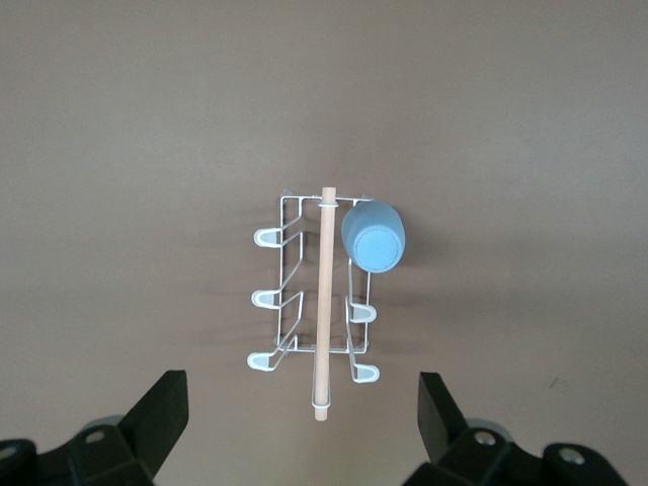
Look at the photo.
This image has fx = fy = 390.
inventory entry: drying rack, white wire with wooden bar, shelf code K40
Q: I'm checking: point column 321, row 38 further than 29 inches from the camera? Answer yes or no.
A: No.
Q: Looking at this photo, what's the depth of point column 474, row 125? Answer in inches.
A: Around 21.6 inches.
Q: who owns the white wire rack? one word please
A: unknown
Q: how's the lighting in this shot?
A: dim and soft, a bit uneven
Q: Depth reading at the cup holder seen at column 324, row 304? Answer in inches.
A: Around 16.0 inches.
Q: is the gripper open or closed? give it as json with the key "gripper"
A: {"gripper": "open"}
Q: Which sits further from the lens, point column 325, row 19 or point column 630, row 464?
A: Point column 630, row 464.
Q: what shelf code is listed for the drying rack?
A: the shelf code listed is K40.
